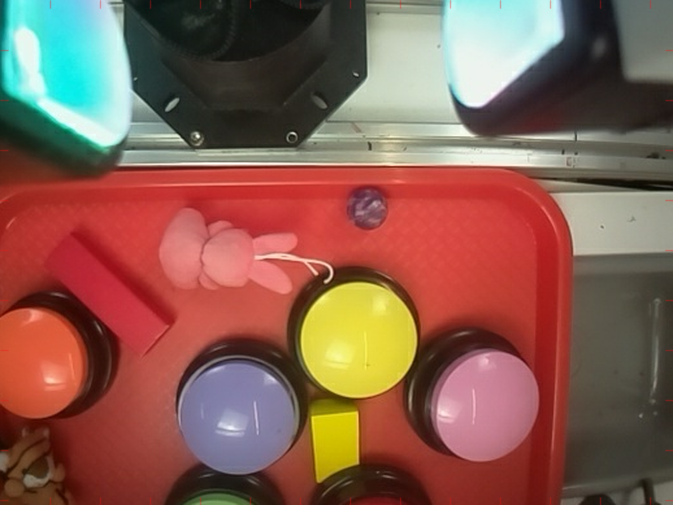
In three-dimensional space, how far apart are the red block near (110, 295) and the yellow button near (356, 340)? Best guess: 6.3 in.
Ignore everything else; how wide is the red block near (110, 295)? I'd put it at 1.2 in.
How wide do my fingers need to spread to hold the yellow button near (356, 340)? About 3.1 in, judging by the image.
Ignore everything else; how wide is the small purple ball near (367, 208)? I'd say 1.0 in.
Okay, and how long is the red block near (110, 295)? Somewhere around 3.6 in.
